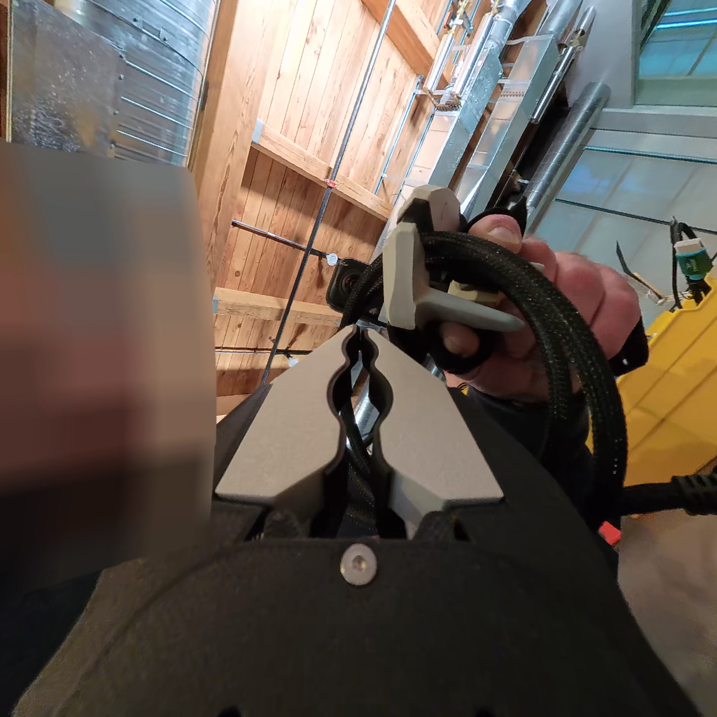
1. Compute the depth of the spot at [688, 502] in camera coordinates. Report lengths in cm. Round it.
About 9 centimeters.
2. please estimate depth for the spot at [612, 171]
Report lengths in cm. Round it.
About 413 centimeters.
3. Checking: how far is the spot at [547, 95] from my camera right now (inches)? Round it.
About 122 inches.
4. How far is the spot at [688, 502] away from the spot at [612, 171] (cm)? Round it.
About 589 centimeters.
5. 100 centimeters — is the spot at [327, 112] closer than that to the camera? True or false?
False.
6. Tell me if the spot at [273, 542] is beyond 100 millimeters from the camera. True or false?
False.
